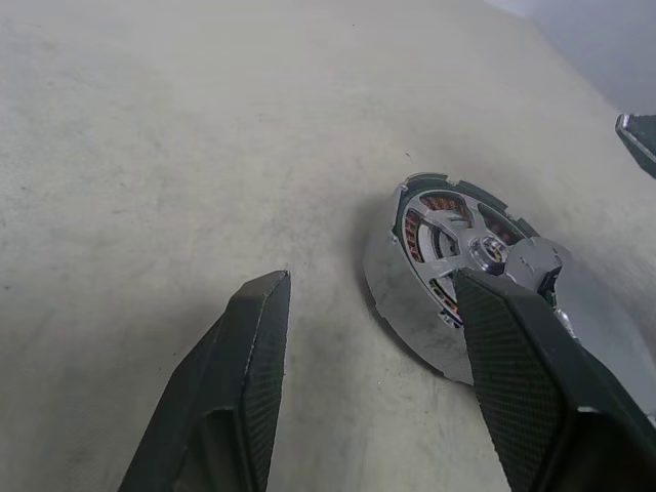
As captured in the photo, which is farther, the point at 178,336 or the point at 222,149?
the point at 222,149

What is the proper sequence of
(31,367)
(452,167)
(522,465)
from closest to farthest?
(522,465), (31,367), (452,167)

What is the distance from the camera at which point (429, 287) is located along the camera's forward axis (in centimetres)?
13.1

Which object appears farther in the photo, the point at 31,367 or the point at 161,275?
the point at 161,275

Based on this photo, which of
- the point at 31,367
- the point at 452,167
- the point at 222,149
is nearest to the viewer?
the point at 31,367

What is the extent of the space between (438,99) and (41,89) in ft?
0.795

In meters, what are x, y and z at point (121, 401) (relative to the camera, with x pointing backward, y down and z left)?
(-0.097, 0.037, 0.050)

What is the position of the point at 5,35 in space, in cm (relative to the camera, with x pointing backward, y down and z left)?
(-15.1, -8.1, 12.3)

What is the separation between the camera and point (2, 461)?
3.18 inches

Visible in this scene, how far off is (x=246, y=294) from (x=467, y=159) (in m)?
0.209

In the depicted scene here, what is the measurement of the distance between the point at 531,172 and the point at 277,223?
223mm

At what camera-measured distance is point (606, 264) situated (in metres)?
0.260

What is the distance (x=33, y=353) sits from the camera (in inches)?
3.74

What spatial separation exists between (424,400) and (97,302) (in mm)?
104

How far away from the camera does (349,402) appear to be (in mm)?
121

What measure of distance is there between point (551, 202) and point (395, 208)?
18.4cm

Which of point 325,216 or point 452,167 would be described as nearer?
point 325,216

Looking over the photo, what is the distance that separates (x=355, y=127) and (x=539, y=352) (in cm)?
17.5

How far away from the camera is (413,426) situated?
0.126 metres

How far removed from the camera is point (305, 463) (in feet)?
0.343

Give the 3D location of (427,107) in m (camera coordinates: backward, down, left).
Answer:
(-0.278, -0.098, -0.069)

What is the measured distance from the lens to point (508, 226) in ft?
0.593

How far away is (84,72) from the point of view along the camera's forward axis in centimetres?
15.8
